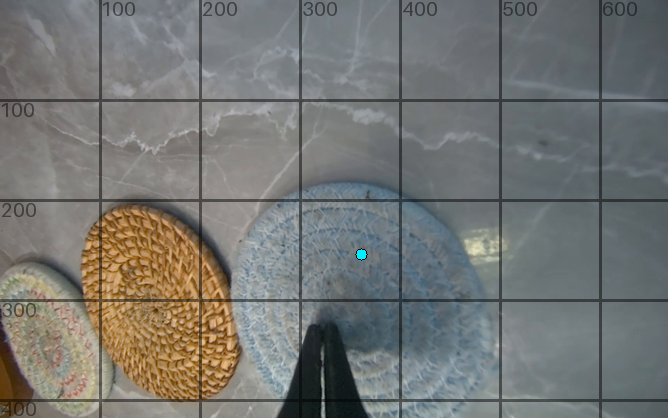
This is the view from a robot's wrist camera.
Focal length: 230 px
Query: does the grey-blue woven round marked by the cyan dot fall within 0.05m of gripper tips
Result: Yes.
